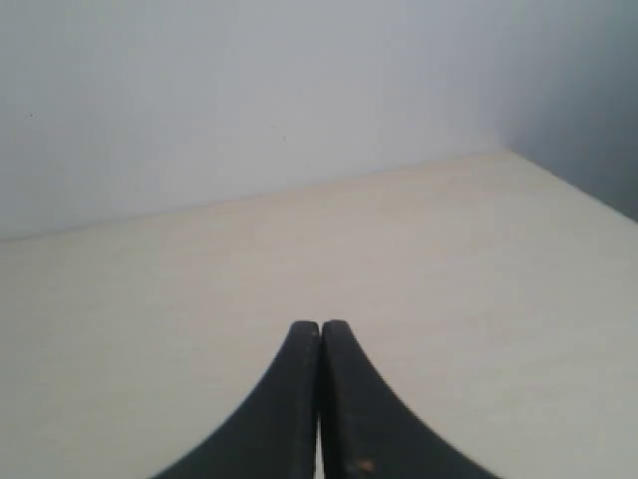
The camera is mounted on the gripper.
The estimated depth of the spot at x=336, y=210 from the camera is 643mm.
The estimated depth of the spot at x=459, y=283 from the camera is 482mm.
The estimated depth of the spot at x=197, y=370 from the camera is 415mm.
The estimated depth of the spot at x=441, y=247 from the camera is 541mm.
